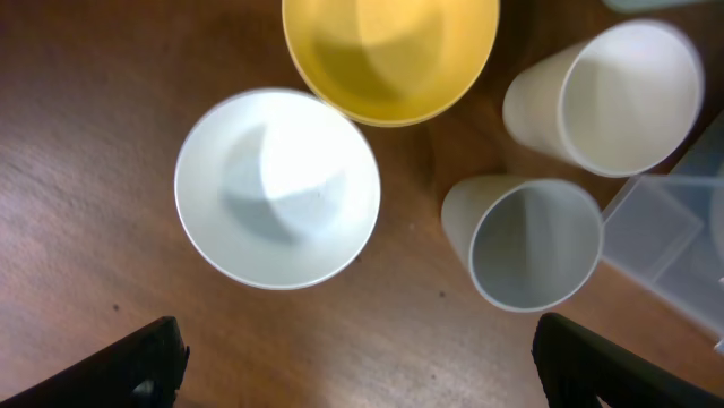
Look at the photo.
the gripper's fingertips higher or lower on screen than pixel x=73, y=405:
Higher.
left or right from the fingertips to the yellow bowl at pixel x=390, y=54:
Right.
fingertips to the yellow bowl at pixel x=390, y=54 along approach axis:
19.6 centimeters.
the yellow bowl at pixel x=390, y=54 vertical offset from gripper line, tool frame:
5.4 centimeters up.
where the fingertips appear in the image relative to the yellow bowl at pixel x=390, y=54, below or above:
Below.
